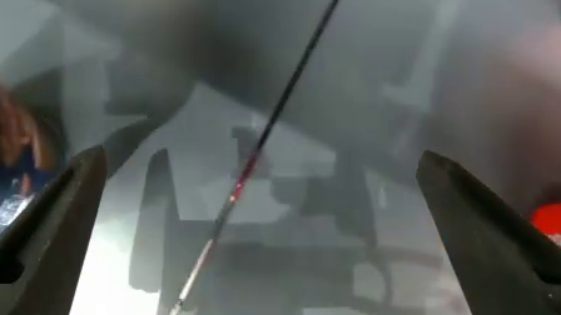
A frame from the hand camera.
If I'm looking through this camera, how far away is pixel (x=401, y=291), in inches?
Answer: 7.9
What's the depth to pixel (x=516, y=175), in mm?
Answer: 236
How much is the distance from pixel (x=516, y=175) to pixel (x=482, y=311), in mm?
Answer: 162
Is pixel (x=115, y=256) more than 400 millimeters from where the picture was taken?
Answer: No.
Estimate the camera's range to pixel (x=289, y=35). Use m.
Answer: 0.234
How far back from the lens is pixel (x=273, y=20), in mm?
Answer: 235
